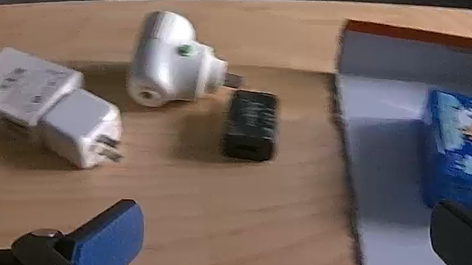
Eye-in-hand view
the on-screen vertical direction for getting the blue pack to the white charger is up
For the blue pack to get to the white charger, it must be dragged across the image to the left.
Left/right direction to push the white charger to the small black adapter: right.
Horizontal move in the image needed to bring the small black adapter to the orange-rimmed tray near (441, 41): right.
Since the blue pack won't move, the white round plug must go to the right in the image to meet it.
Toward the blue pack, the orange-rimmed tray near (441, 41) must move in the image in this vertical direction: down.
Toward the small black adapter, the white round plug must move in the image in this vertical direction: down.
